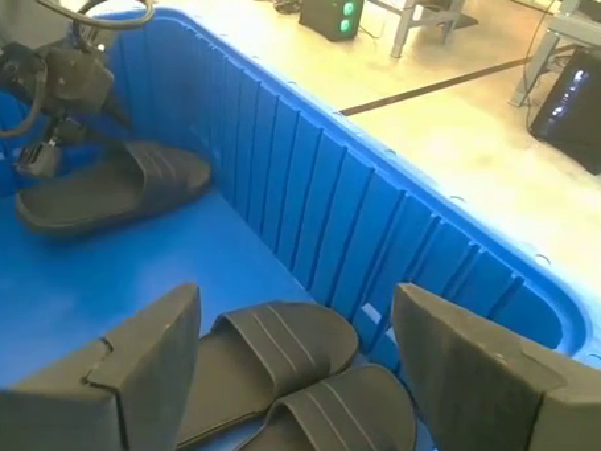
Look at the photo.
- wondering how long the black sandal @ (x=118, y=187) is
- about 23.6 centimeters
